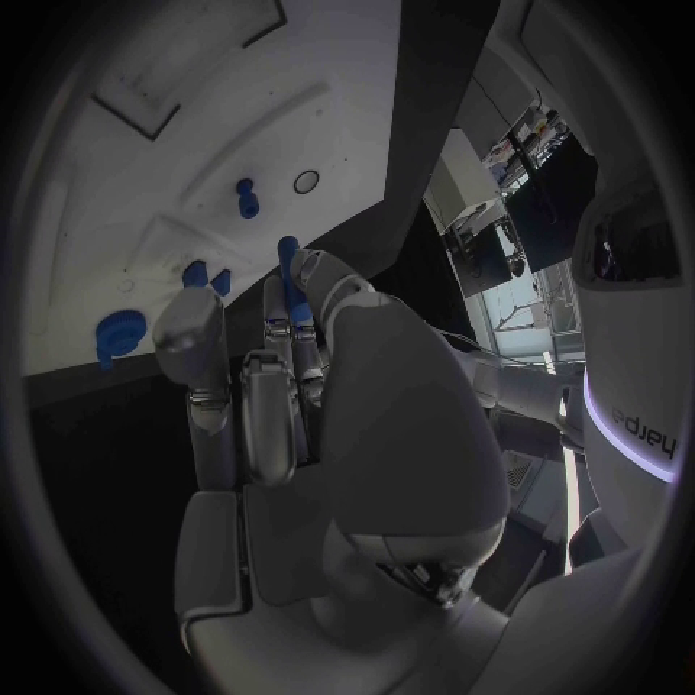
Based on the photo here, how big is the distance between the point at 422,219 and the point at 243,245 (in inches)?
60.36

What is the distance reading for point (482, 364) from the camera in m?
0.423

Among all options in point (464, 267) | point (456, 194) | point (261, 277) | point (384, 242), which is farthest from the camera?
point (464, 267)

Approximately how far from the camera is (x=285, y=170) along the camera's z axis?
115mm

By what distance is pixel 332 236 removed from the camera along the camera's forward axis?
25.9 centimetres

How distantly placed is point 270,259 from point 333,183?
10.8 cm

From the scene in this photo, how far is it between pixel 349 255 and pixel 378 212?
0.115 metres

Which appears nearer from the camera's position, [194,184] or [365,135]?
[194,184]

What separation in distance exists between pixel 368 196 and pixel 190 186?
19.0 cm

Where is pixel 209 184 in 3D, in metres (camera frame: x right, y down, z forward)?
(-0.085, -0.082, 0.090)

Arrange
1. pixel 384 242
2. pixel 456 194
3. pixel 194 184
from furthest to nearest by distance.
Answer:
pixel 456 194
pixel 384 242
pixel 194 184

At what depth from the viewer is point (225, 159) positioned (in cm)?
8.2

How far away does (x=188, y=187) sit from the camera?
8.3 cm

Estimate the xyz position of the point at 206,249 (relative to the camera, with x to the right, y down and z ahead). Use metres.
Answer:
(-0.118, -0.067, 0.136)

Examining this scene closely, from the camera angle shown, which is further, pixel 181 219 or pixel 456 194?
pixel 456 194

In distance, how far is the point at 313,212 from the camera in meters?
0.182

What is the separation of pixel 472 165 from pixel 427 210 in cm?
50.8

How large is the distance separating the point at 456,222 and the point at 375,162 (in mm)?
1723

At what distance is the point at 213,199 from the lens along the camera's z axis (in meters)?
0.101

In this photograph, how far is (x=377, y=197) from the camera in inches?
8.67

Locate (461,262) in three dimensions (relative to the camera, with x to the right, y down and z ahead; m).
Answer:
(1.109, -0.632, 1.569)

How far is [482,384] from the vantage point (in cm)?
41.1

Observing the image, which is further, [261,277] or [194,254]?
[261,277]
